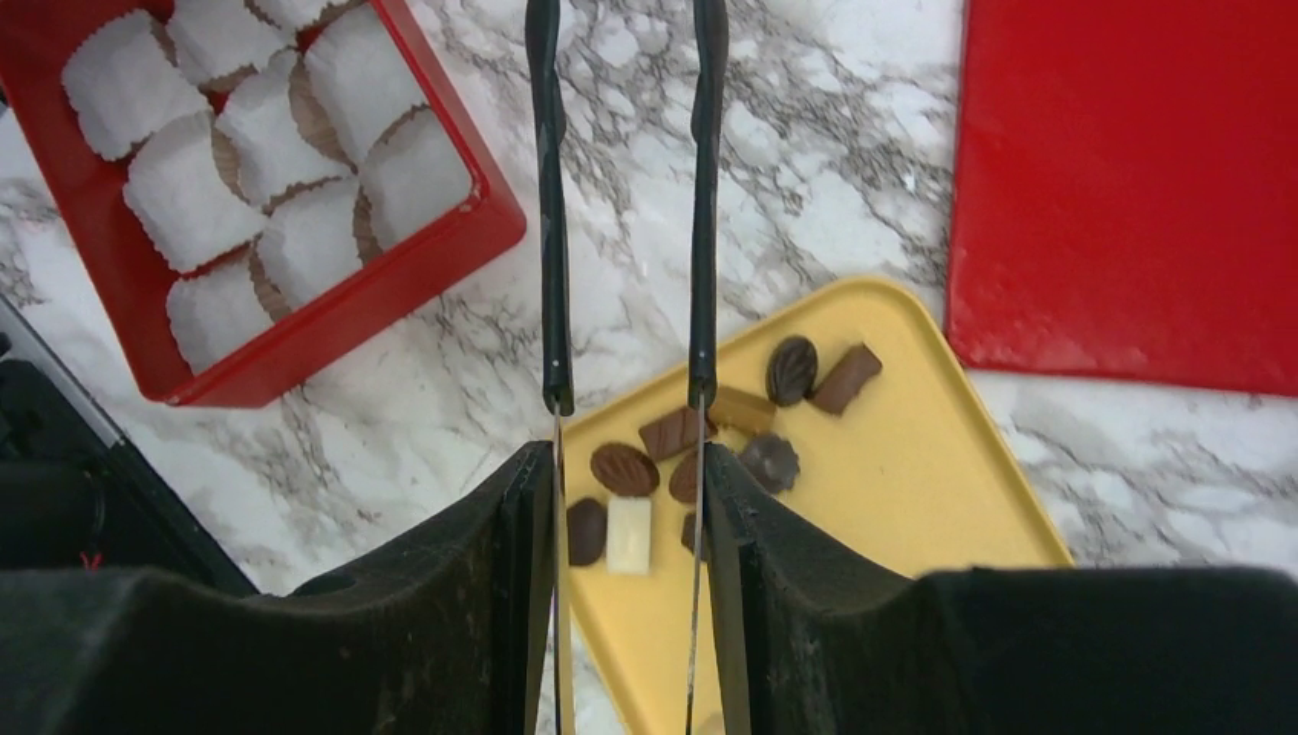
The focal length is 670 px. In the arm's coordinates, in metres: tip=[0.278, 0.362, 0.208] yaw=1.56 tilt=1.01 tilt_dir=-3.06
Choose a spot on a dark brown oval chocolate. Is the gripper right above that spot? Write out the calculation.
Dark brown oval chocolate: at (623, 467)
Going straight down, the gripper lands at: (699, 457)
Gap right in the picture ≈ -0.035 m
Gap up in the picture ≈ -0.004 m
Picture right, in the arm's axes = (cos(yaw), sin(yaw)) = (cos(1.56), sin(1.56)) = (0.011, 1.000)
Picture up, in the arm's axes = (-sin(yaw), cos(yaw)) = (-1.000, 0.011)
Move = gap right × picture right + gap up × picture up = -0.035 × (0.011, 1.000) + (-0.004) × (-1.000, 0.011) = (0.004, -0.035) m
Target = tip + move = (0.278, 0.362) + (0.004, -0.035) = (0.282, 0.327) m
Length of the move = √(0.004² + (-0.035)²) = 0.035 m
Lined up (within 0.02 m)? 0.035 ≥ 0.02, so no
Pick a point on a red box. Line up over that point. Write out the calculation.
Red box: at (398, 268)
Going straight down, the gripper lands at: (699, 457)
Gap right in the picture ≈ -0.138 m
Gap up in the picture ≈ 0.091 m
Picture right, in the arm's axes = (cos(yaw), sin(yaw)) = (cos(1.56), sin(1.56)) = (0.011, 1.000)
Picture up, in the arm's axes = (-sin(yaw), cos(yaw)) = (-1.000, 0.011)
Move = gap right × picture right + gap up × picture up = -0.138 × (0.011, 1.000) + 0.091 × (-1.000, 0.011) = (-0.093, -0.137) m
Target = tip + move = (0.278, 0.362) + (-0.093, -0.137) = (0.185, 0.225) m
Length of the move = √((-0.093)² + (-0.137)²) = 0.166 m
Already lined up (within 0.02 m)? 0.166 ≥ 0.02, so no
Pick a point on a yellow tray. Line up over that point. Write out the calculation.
Yellow tray: at (913, 486)
Going straight down, the gripper lands at: (699, 457)
Gap right in the picture ≈ 0.103 m
Gap up in the picture ≈ -0.015 m
Picture right, in the arm's axes = (cos(yaw), sin(yaw)) = (cos(1.56), sin(1.56)) = (0.011, 1.000)
Picture up, in the arm's axes = (-sin(yaw), cos(yaw)) = (-1.000, 0.011)
Move = gap right × picture right + gap up × picture up = 0.103 × (0.011, 1.000) + (-0.015) × (-1.000, 0.011) = (0.016, 0.103) m
Target = tip + move = (0.278, 0.362) + (0.016, 0.103) = (0.294, 0.465) m
Length of the move = √(0.016² + 0.103²) = 0.104 m
Already lined up (within 0.02 m)? 0.104 ≥ 0.02, so no
